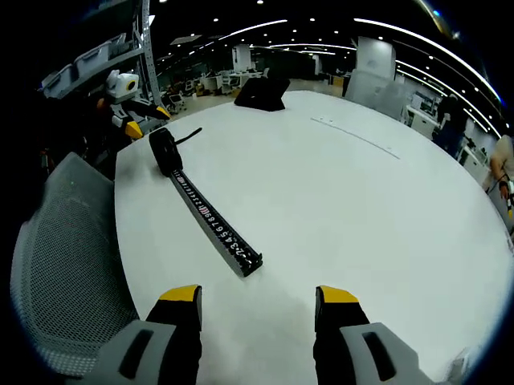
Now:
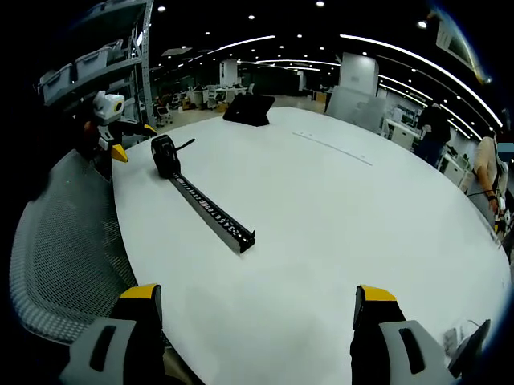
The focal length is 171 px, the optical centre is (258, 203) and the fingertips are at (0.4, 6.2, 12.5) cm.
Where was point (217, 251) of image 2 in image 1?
[217, 272]
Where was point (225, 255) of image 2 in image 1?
[226, 278]
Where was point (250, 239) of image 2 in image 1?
[257, 261]
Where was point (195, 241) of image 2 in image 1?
[193, 257]
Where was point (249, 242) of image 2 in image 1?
[254, 264]
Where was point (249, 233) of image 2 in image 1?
[255, 253]
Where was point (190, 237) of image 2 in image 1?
[188, 253]
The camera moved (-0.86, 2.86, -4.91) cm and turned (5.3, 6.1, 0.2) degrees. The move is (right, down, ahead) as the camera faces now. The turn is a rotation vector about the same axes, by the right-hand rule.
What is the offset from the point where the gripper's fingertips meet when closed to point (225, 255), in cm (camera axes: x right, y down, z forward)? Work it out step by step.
In image 1: (226, 278)
Lens distortion: too large to triangulate
Depth by eye ≈ 20.2 cm
Right of the camera ≈ -4.1 cm
Down from the camera ≈ 6.5 cm
From the fingertips = (right, down, depth) − fingertips = (-4.1, 6.5, 20.2) − (0.4, 6.2, 12.5) = (-4.5, 0.3, 7.7) cm
Between the fingers? no
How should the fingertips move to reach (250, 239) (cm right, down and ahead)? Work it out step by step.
In image 1: (257, 261)
Lens distortion: small
Without the rotation = (257, 261) rotated by (-5.3, -6.1, -0.2) degrees = (239, 280)
Disparity in y = 280 − 239 = 41 px
Pixels from centre = 280 − 203 = 77 px
Depth = (focal length × move down − pixels from centre × move ahead) ÷ disparity = (171 × 2.86 − 77 × (-4.91)) ÷ 41 = (489.06 − (-378.07)) ÷ 41 = 867.13 ÷ 41 = 21.1 cm
Right of the camera ≈ -1.0 cm
Down from the camera ≈ 4.6 cm
From the fingertips = (right, down, depth) − fingertips = (-1.0, 4.6, 21.1) − (0.4, 6.2, 12.5) = (-1.4, -1.6, 8.6) cm
Between the fingers? no
